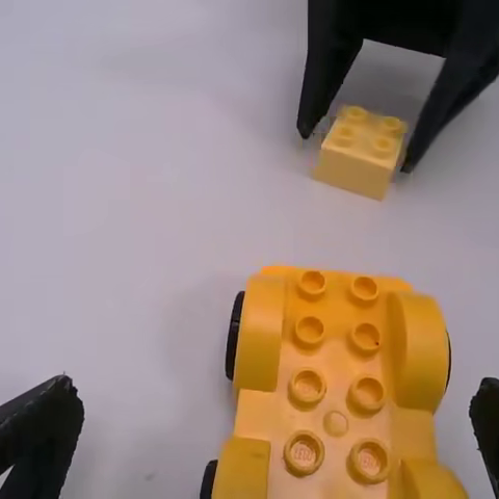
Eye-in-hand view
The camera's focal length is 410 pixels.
[request] In a y-up frame laid over the photo, is the y component of the offset vector from the wheel near column 234, row 326 toward the yellow block near column 361, row 150 negative or positive?
[reply] positive
[request] Tapping the yellow block near column 361, row 150 on its right side as the camera sees it: will that move the yellow block near column 361, row 150 away from the wheel near column 234, row 326?
[reply] no
[request] If a person described the wheel near column 234, row 326 as being to the left of the yellow block near column 361, row 150 here, did they make an error?
[reply] no
[request] Reading the photo as a north-up map, which of the yellow block near column 361, row 150 or the wheel near column 234, row 326 would you reach first when walking in from its southern edge?
[reply] the wheel
